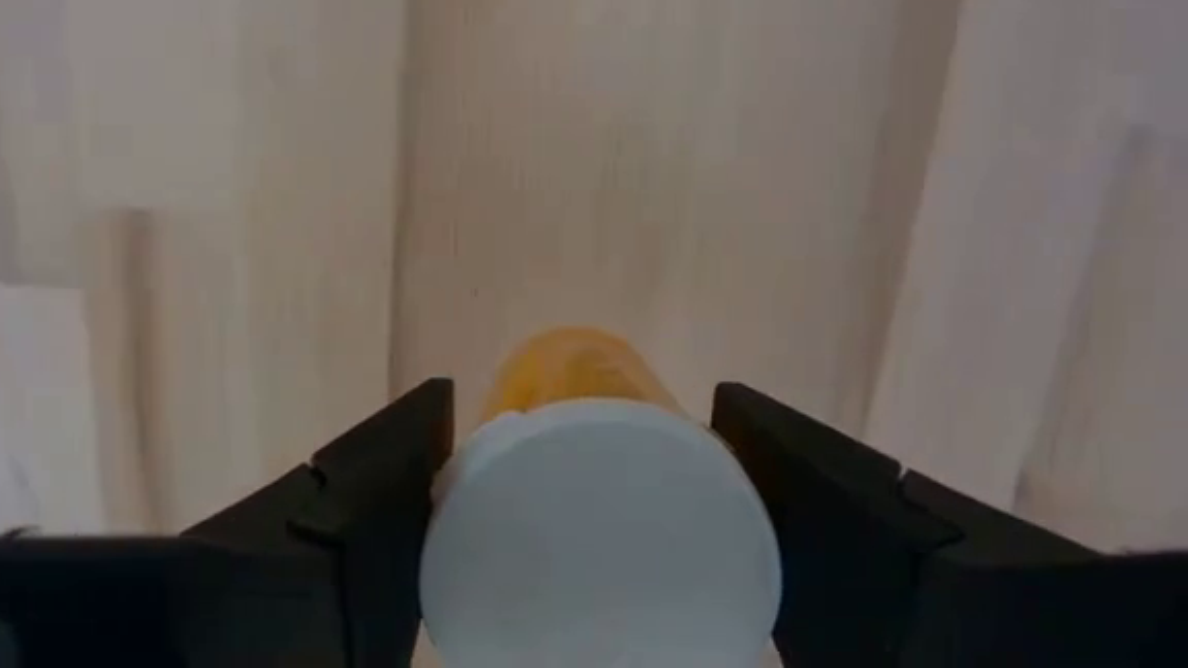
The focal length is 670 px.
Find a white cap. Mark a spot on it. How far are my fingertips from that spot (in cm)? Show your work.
Where the fingertips would meet: pixel (595, 419), depth ≈ 11.0 cm
White cap: pixel (603, 553), depth ≈ 8.2 cm
Ahead = object depth − fingertip depth = 8.2 − 11.0 = -2.8 cm
Right of the fingertips ≈ -0.2 cm
Down from the fingertips ≈ 1.2 cm
Distance = √(ahead² + right² + down²) = √((-2.8)² + (-0.2)² + 1.2²) = 3.1 cm
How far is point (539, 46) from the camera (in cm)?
17.0
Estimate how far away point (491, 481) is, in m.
0.080
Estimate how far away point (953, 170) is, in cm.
17.2
